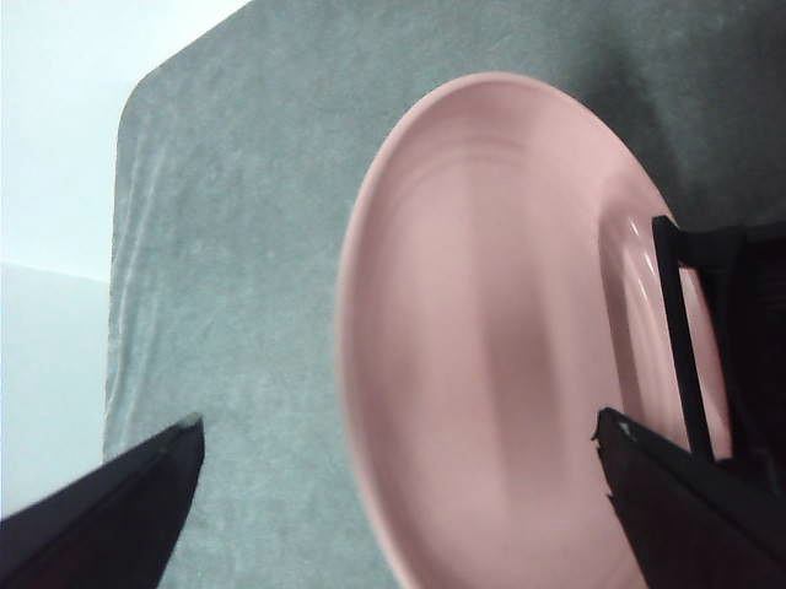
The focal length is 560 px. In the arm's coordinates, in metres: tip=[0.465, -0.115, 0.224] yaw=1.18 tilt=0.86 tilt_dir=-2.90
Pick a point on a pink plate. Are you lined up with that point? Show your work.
Pink plate: at (500, 303)
Where the gripper would land if lowered straight down: (575, 444)
Gap right in the image: about -0.012 m
Gap up in the image: about 0.050 m
Image right, in the arm's axes = (cos(yaw), sin(yaw)) = (cos(1.18), sin(1.18)) = (0.381, 0.925)
Image up, in the arm's axes = (-sin(yaw), cos(yaw)) = (-0.925, 0.381)
Move = gap right * image right + gap up * image up = -0.012 * (0.381, 0.925) + 0.050 * (-0.925, 0.381) = (-0.051, 0.008) m
New position = tip + move = (0.465, -0.115) + (-0.051, 0.008) = (0.414, -0.107) m
Length of the move = sqrt((-0.051)^2 + 0.008^2) = 0.052 m
Lined up (within 0.02 m)? 0.052 >= 0.02, so no
